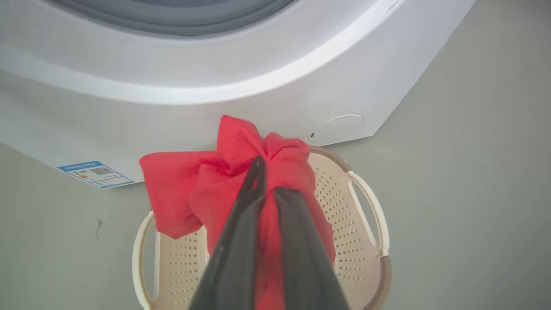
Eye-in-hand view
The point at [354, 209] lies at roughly 312 mm from the camera.
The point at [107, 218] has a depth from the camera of 433 mm.
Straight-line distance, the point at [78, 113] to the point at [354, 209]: 385 mm.
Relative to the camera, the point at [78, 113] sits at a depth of 246 mm.
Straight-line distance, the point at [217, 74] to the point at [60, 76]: 163 mm.
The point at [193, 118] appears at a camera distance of 299 mm.
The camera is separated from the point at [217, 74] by 266 mm.
